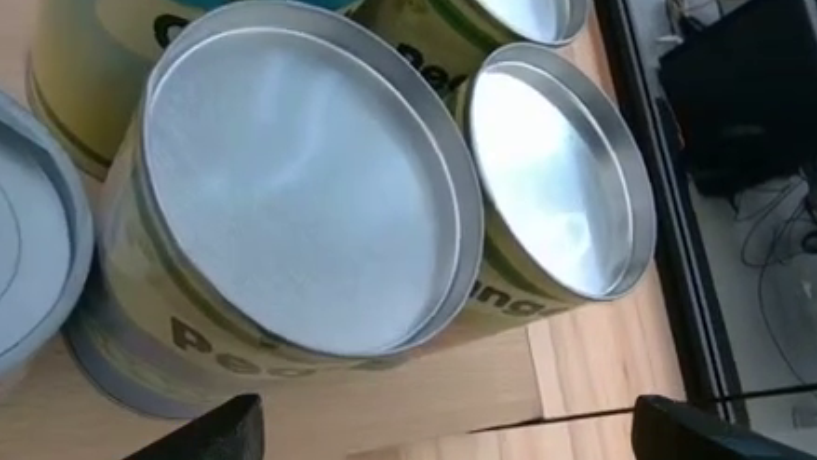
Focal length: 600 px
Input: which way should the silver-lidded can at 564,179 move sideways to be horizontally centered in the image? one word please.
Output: Left
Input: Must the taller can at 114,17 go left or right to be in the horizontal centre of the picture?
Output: Right
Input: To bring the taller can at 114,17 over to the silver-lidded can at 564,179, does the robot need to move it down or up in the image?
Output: Down
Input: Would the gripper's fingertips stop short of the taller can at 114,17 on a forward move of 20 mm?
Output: Yep
